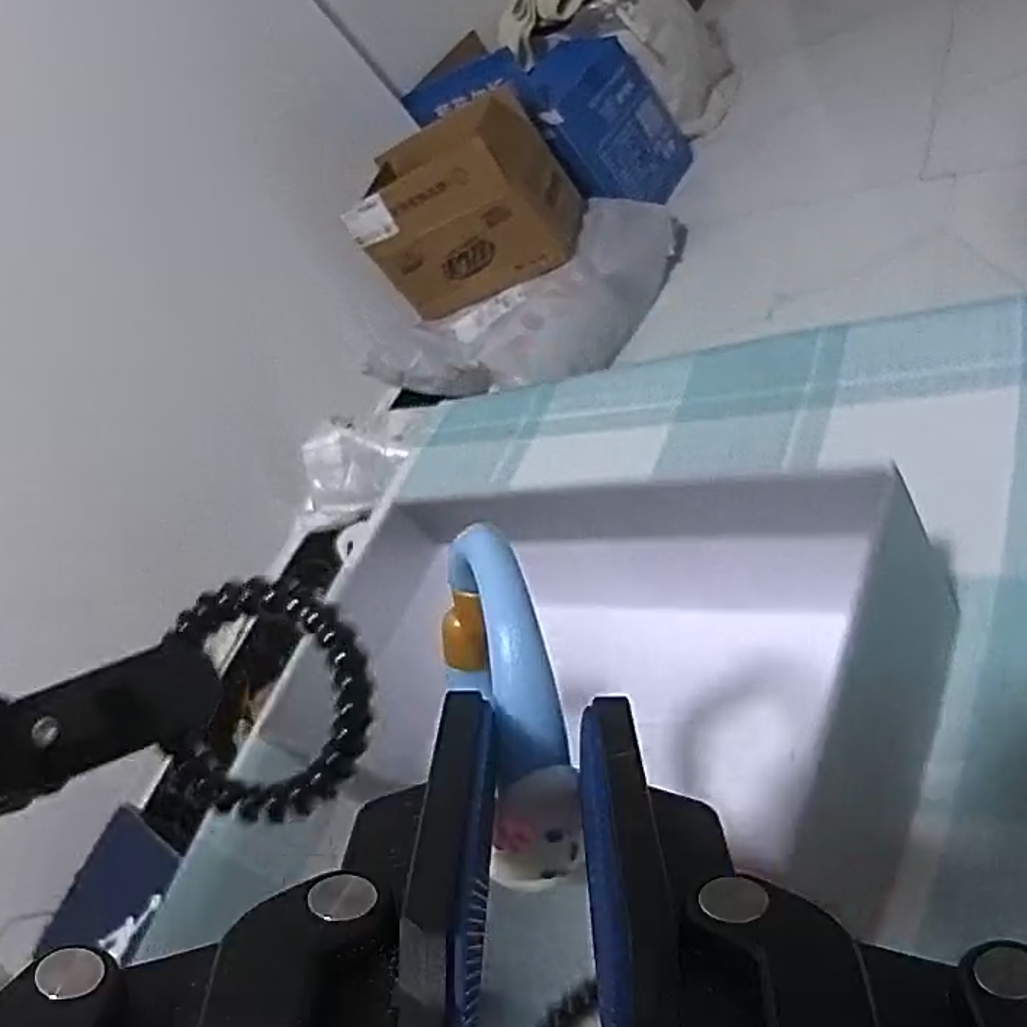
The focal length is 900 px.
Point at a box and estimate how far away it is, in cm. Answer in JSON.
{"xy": [471, 206], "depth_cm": 116.1}
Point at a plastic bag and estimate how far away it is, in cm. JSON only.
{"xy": [559, 326], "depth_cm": 115.4}
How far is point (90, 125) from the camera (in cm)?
100.7
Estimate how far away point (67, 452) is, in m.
1.01
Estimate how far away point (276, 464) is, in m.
1.23
